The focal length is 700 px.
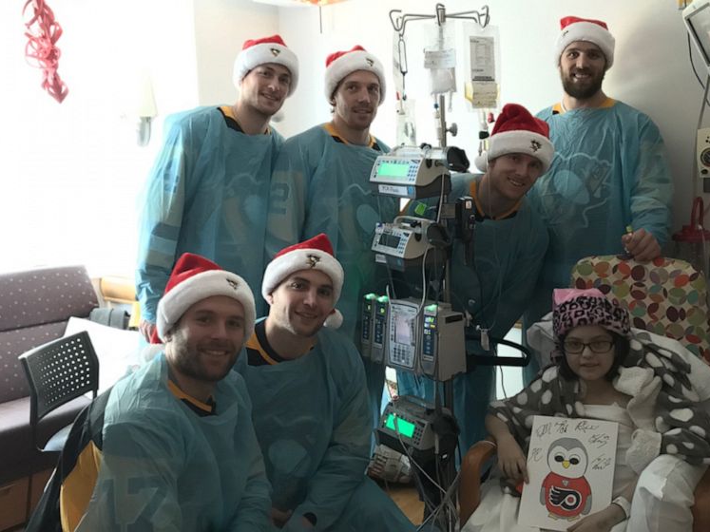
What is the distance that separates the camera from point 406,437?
2032 mm

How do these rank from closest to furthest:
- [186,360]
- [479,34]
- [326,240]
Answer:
1. [186,360]
2. [326,240]
3. [479,34]

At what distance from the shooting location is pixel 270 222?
8.13 feet

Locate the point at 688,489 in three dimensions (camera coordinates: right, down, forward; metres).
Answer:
(0.81, 0.55, 1.67)

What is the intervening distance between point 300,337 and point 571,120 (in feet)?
4.21

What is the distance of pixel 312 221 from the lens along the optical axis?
8.11 ft

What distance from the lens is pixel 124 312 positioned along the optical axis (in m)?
3.81

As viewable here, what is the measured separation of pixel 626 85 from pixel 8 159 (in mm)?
3262

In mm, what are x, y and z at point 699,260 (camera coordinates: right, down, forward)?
(1232, -19, 2459)

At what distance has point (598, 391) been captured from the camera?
1.95m

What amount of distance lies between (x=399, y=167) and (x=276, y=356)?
66 cm

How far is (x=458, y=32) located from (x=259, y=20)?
1.31 m

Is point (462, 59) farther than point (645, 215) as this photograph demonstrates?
Yes

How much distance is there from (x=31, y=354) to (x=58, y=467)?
50.7 inches

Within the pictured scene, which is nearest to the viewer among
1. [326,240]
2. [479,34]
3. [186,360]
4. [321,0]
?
[186,360]

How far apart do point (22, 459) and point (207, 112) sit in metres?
1.77

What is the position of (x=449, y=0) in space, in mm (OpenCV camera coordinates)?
(413, -1164, 3066)

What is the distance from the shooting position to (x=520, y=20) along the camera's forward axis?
114 inches

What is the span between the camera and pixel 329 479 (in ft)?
6.58

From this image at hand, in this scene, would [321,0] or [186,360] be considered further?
[321,0]

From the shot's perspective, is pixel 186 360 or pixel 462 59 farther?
pixel 462 59

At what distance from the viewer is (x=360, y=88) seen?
8.08 ft

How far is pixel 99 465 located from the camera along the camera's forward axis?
1.60 meters
